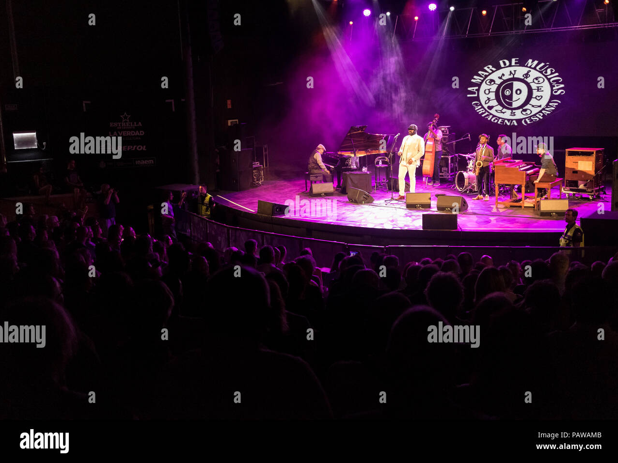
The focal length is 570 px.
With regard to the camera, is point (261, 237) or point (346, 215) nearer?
point (261, 237)

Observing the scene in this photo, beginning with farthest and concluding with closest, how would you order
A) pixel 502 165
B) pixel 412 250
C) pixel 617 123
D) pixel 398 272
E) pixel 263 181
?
pixel 263 181
pixel 617 123
pixel 502 165
pixel 412 250
pixel 398 272

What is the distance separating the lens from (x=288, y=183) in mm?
17736

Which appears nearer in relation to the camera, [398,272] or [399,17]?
[398,272]

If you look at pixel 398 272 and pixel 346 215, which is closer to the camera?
pixel 398 272

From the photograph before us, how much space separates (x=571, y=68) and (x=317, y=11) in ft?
25.8

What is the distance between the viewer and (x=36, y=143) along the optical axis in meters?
14.5

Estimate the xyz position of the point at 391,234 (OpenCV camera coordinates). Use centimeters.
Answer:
(160, 5, 1096)

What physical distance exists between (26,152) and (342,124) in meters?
9.89

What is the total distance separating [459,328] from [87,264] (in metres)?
2.81

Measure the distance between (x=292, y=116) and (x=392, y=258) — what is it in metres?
14.0

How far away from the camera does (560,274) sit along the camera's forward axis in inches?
232

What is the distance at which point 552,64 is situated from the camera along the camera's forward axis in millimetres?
15573

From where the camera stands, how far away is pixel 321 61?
1881cm

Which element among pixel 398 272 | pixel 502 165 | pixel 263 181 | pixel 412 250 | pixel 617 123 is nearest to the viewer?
pixel 398 272

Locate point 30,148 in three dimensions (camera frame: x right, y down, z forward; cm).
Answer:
(-705, -210, 1444)

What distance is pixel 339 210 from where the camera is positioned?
13.2 metres

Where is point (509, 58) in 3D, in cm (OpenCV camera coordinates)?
(566, -488, 1603)

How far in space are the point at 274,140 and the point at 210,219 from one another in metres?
7.54

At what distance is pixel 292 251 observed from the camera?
948 cm

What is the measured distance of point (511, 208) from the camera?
12705mm

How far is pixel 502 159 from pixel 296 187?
19.9ft

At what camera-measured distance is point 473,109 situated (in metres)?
17.0
